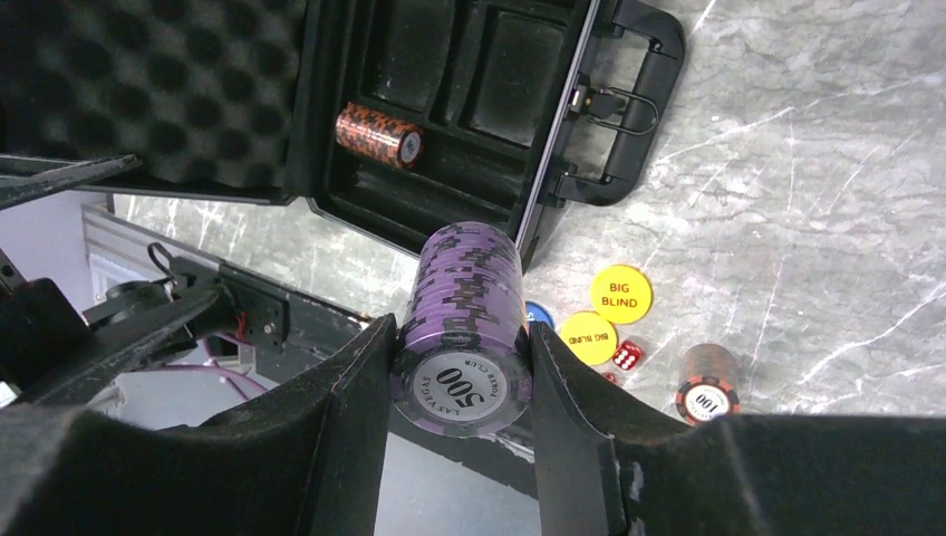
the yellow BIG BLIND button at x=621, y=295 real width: 0.05 meters
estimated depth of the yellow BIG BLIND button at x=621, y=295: 0.40 meters
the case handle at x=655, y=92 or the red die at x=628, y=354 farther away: the red die
